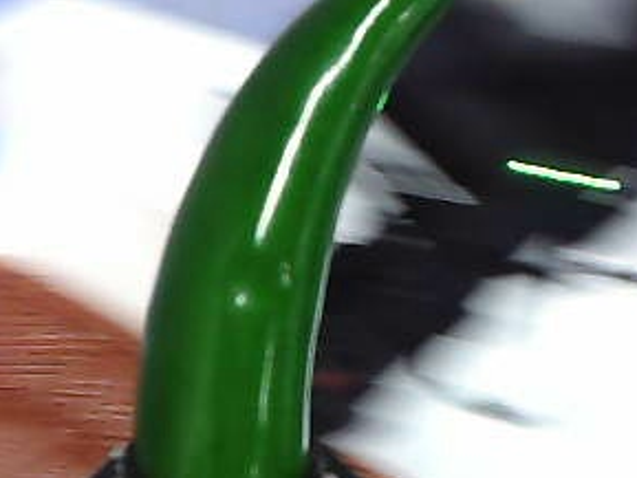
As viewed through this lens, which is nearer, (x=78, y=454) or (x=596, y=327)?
(x=78, y=454)

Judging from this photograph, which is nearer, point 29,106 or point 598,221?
point 598,221

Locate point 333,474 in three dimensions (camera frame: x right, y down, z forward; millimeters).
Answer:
(2, 28, 119)

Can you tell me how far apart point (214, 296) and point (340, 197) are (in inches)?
0.87

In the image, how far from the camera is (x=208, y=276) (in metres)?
0.117

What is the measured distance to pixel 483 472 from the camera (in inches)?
23.02

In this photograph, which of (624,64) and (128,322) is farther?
(128,322)

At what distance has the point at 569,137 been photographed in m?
0.346

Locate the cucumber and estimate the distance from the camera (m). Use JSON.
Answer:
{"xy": [263, 349], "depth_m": 0.116}

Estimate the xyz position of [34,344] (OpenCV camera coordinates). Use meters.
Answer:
(-0.156, 0.058, 0.537)

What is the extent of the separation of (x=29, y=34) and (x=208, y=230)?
38.40 inches

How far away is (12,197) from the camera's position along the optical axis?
0.763 m

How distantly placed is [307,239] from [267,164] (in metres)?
0.010

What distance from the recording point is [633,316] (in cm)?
73.1

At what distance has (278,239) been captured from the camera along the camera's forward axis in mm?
119

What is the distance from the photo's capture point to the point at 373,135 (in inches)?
14.04

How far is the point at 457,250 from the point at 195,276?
0.261 m

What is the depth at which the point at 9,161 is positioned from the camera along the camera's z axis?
2.675 feet
